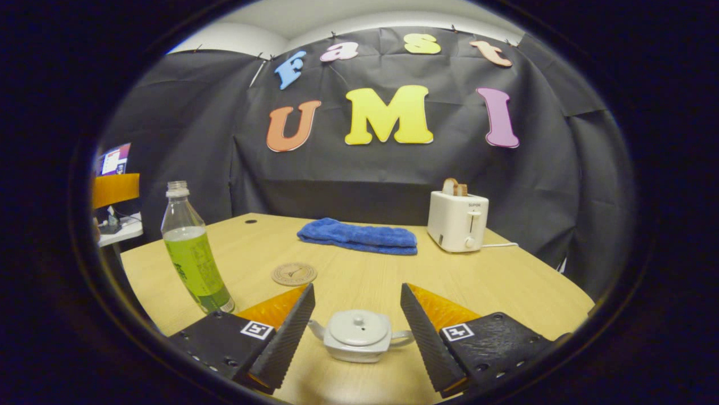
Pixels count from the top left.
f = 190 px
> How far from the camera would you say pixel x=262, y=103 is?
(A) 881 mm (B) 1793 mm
A
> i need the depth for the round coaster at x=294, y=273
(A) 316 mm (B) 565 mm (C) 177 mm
A
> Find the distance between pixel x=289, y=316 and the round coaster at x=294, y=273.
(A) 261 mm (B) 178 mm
A
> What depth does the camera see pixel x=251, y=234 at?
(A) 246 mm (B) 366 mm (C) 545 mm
C
